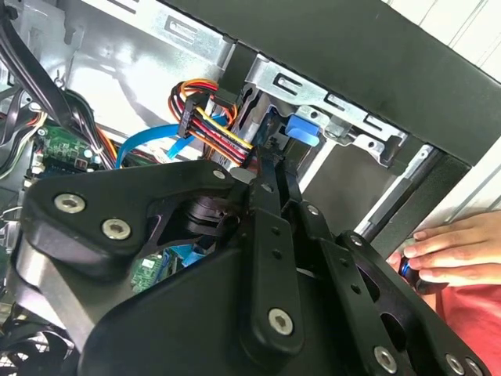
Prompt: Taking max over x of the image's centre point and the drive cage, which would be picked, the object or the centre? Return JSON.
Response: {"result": "the object"}

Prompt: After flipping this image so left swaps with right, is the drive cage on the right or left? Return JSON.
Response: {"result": "left"}

